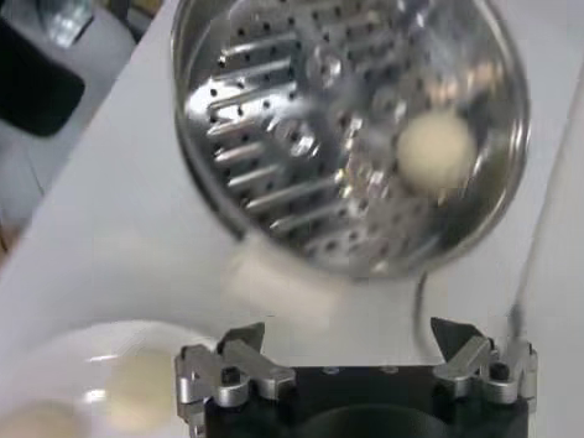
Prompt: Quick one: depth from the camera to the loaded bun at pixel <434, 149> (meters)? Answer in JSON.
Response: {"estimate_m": 0.360}

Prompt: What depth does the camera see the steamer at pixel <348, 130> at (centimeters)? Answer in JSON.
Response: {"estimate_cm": 37.8}

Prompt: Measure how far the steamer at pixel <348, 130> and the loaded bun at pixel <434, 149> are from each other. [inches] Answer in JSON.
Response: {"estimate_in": 3.2}

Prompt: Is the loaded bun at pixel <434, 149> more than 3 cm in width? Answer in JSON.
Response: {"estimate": true}

